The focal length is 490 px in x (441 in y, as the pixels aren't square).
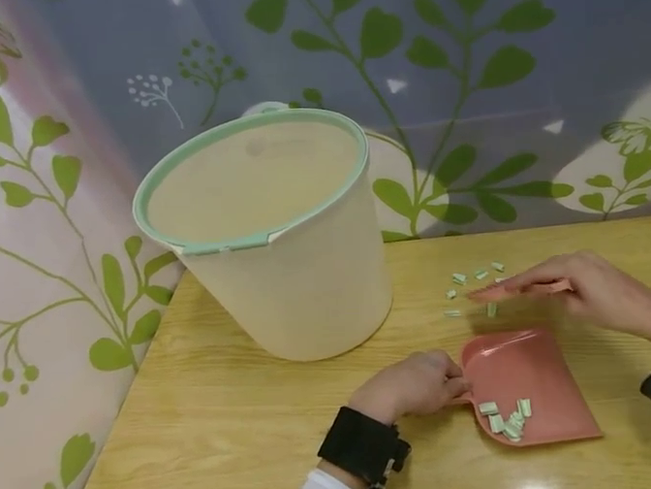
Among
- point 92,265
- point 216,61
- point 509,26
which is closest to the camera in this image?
point 509,26

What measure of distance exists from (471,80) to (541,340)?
0.35 m

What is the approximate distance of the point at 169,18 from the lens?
542mm

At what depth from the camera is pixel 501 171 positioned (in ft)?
2.08

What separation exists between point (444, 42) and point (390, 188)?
249 millimetres

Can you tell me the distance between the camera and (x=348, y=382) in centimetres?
62.5

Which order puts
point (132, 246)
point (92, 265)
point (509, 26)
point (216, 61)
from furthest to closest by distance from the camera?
1. point (132, 246)
2. point (92, 265)
3. point (216, 61)
4. point (509, 26)

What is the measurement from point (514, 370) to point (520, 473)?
11.7 cm

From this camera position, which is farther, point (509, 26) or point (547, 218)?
point (547, 218)

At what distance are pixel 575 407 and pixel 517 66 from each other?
0.42m

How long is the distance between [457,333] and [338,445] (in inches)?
9.38

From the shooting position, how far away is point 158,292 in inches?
31.42

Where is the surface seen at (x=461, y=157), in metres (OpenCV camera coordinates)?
(0.181, -0.129, 0.628)

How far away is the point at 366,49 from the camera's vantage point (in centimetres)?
52.6

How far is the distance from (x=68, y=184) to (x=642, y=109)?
716 millimetres

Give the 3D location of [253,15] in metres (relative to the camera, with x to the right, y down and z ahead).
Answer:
(-0.080, -0.281, 0.529)

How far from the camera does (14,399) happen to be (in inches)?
21.05

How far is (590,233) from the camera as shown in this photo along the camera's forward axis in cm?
68.7

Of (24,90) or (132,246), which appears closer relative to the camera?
(24,90)

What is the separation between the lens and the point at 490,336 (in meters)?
0.60

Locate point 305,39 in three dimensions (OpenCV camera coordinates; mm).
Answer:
(-23, -256, 535)

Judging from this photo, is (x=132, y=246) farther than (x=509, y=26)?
Yes

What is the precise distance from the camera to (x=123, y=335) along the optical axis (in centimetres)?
69.8
